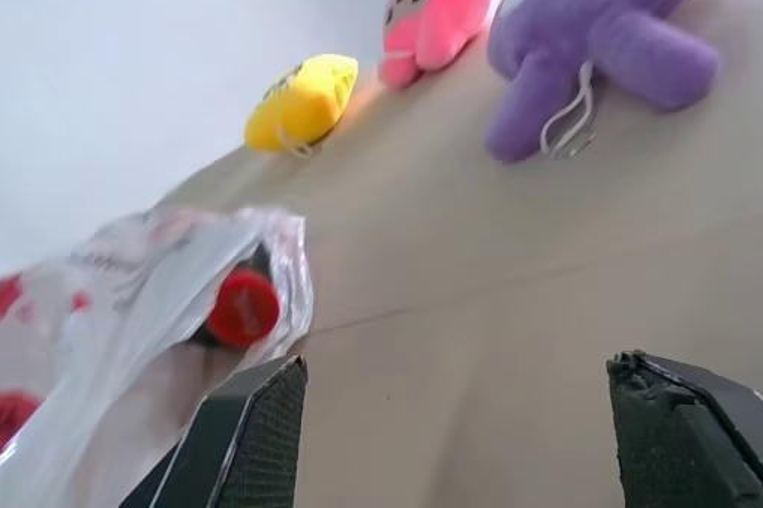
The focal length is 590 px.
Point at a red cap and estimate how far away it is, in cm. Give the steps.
Position in the image: (245, 316)
Opposite edges: (228, 345), (262, 276)
Span in the image = √((262 - 228)² + (345 - 276)²) = 77 px
Actual span ≈ 3.3 cm
Depth = focal length × actual span / span in the image = 590 × 3.3 / 77 = 25.3 cm
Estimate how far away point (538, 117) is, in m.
0.234
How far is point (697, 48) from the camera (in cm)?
18.6
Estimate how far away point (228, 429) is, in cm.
7.1
